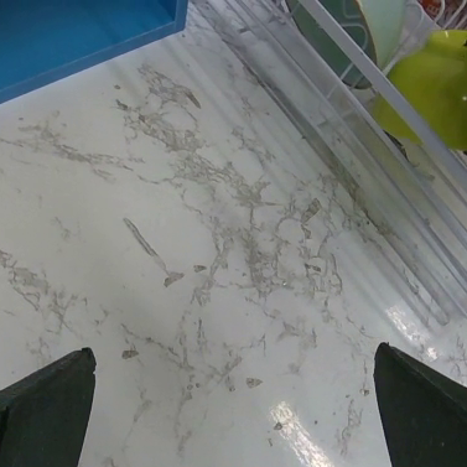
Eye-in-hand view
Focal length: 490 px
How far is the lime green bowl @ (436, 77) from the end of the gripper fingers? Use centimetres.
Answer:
around 27.2cm
